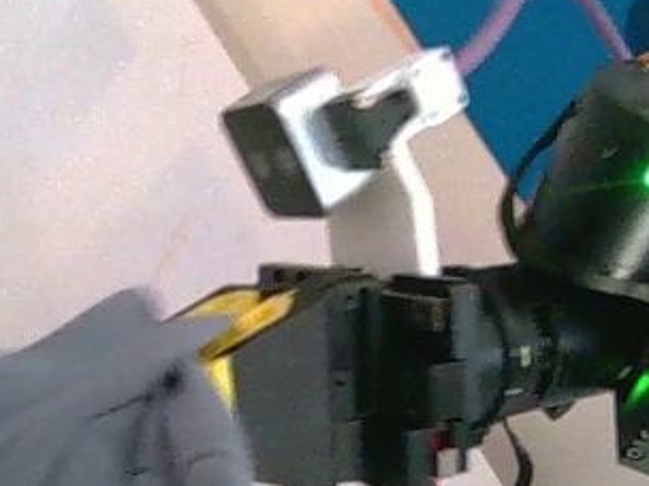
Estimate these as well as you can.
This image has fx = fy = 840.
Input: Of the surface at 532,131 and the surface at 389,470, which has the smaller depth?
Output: Looks like the surface at 389,470.
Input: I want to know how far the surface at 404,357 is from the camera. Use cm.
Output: The camera is 25 cm from the surface at 404,357.
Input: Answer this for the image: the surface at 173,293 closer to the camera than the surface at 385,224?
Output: No
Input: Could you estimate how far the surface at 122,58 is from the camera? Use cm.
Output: Estimated at 64 cm.
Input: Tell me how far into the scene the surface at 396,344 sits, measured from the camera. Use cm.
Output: Roughly 25 cm from the viewpoint.
